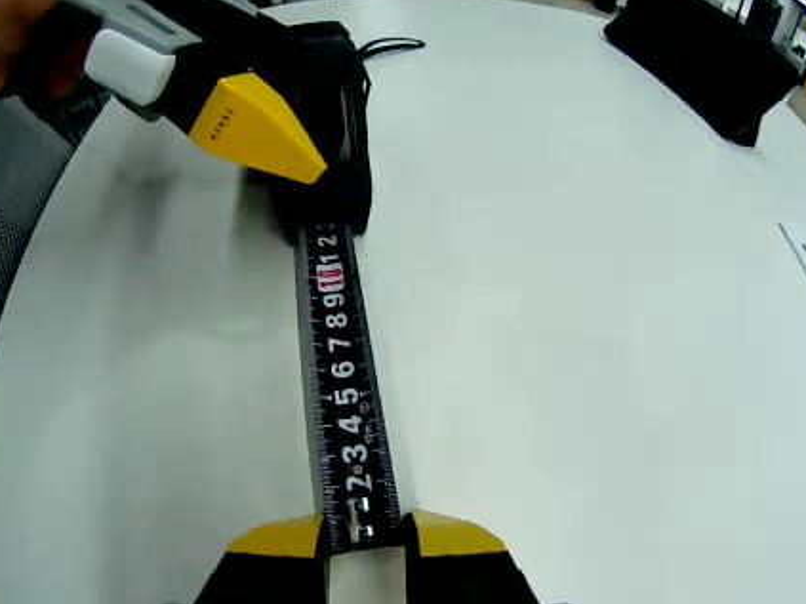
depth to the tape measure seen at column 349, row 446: 12 cm
